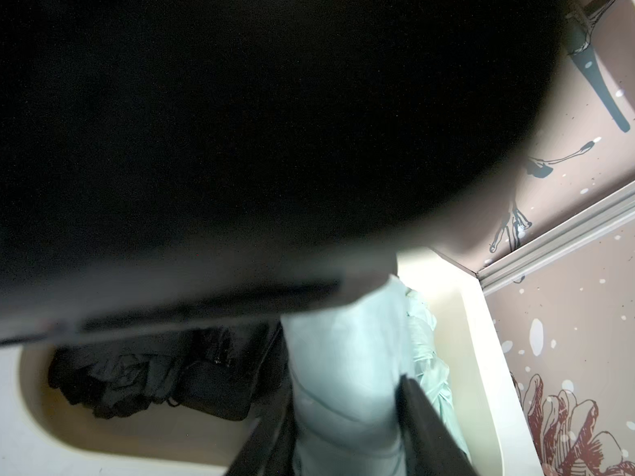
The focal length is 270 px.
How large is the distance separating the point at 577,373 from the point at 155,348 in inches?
24.55

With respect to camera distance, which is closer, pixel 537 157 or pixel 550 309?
pixel 537 157

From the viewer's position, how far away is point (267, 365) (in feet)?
0.615

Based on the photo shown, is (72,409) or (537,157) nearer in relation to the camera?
(72,409)

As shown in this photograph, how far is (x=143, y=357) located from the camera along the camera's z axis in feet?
0.539

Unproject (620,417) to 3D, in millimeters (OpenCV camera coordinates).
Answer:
(459, 255, 367)

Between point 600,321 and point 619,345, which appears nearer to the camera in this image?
point 619,345

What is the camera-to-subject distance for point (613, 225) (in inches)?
17.67

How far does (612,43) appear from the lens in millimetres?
323

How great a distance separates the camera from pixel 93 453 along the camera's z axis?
0.128 metres

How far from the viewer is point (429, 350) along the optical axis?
0.294 metres

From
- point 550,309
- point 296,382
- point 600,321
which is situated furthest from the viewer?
point 550,309

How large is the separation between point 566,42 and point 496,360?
47.5cm

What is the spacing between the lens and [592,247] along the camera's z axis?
0.471m

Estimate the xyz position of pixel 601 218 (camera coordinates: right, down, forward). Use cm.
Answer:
(53.7, -3.4, 45.6)

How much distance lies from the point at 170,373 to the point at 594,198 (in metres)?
0.741

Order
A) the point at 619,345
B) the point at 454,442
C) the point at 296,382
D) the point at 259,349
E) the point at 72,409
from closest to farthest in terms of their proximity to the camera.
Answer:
the point at 454,442, the point at 296,382, the point at 72,409, the point at 259,349, the point at 619,345

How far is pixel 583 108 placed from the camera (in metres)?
0.385

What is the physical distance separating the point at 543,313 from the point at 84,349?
26.95 inches

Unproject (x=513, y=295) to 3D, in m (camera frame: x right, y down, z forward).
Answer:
(0.448, 0.122, 0.575)

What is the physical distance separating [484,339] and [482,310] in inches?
2.74

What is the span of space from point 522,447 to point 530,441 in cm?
3.2

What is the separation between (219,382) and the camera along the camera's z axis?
20.2cm
